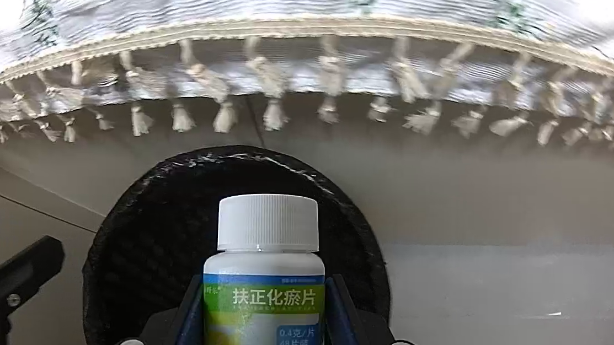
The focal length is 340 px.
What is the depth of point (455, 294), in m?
0.753
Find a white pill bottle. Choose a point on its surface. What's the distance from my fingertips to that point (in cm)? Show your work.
Where the fingertips would meet: pixel (273, 295), depth ≈ 12.9 cm
White pill bottle: pixel (265, 317), depth ≈ 10.1 cm
Forward = object depth − fingertip depth = 10.1 − 12.9 = -2.8 cm
Right of the fingertips ≈ -0.3 cm
Down from the fingertips ≈ -0.1 cm
Total distance = √(forward² + right² + down²) = √((-2.8)² + (-0.3)² + (-0.1)²) = 2.8 cm
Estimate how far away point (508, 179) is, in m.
0.311
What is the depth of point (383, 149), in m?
0.285
